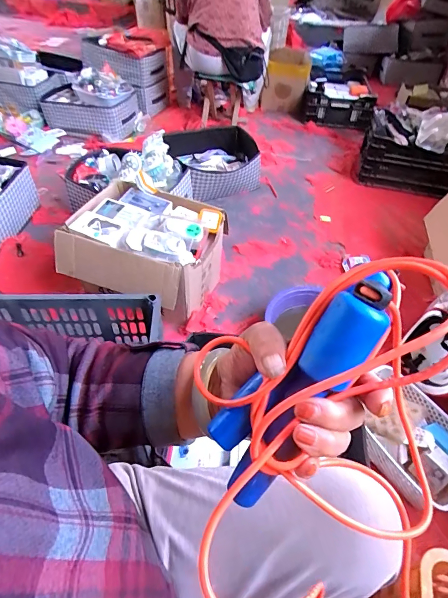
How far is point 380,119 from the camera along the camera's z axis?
1.74m

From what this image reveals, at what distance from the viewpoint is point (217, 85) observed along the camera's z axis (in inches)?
81.09

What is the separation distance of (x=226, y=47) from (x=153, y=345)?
188.8 centimetres

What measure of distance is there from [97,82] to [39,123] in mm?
585

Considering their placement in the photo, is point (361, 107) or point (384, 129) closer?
point (384, 129)

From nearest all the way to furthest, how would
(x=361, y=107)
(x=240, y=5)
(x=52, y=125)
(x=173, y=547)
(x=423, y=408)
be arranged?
1. (x=173, y=547)
2. (x=423, y=408)
3. (x=240, y=5)
4. (x=361, y=107)
5. (x=52, y=125)

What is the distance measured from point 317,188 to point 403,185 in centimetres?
40.6

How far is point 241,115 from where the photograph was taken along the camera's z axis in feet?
7.76

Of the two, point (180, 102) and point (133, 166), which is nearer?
point (133, 166)

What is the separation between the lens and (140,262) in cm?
93.6

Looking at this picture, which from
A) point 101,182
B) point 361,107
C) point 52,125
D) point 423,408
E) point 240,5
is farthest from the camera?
point 52,125

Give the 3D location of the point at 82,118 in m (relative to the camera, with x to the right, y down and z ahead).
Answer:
(-0.878, -1.115, 2.222)

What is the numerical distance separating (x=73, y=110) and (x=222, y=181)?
51.19 inches

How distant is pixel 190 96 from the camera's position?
2347 millimetres

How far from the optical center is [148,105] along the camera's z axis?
2.23 metres

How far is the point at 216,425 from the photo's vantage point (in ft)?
0.81

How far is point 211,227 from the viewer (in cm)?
104.0

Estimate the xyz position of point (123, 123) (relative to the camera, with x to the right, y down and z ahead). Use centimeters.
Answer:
(-58.7, -101.9, 209.0)

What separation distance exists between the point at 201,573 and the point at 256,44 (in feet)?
6.70

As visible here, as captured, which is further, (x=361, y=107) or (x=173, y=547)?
(x=361, y=107)

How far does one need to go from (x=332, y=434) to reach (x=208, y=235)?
0.88 metres

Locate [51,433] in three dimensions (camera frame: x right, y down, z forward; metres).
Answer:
(-0.118, 0.092, 0.245)

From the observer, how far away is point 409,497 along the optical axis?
808mm
